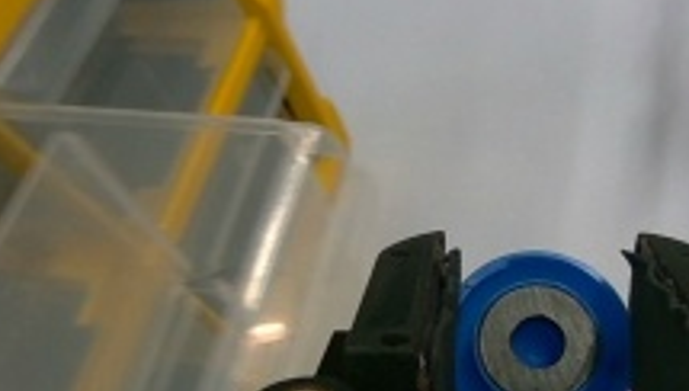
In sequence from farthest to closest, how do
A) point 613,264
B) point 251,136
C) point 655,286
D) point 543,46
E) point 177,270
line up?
point 543,46 → point 613,264 → point 177,270 → point 251,136 → point 655,286

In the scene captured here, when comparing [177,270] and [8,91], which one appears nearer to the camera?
[8,91]

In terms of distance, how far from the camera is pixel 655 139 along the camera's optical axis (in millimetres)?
368

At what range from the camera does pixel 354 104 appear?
0.45 meters

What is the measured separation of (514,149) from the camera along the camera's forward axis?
393mm

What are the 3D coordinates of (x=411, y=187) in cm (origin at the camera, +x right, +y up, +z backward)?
(3.9, 0.4, -40.0)

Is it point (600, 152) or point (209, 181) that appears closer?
point (209, 181)

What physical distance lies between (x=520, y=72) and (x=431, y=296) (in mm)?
365

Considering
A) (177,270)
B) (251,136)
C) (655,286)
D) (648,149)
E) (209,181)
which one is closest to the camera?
(655,286)

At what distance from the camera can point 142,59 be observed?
10.60 inches

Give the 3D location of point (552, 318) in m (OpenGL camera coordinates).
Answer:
(0.026, -0.015, -0.084)

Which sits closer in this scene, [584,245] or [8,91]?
[8,91]

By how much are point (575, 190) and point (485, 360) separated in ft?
0.99

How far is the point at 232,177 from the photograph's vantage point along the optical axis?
19.6 cm

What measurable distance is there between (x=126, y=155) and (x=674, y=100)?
304 mm

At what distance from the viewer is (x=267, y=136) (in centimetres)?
17.6

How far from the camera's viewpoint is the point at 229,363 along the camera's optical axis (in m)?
0.14

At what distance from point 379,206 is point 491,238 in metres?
0.07

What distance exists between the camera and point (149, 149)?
19.8 centimetres

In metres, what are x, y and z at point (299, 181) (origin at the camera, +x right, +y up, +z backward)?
(-0.009, 0.003, -0.165)

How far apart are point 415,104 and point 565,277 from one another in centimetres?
35.5

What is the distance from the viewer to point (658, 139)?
1.204 feet
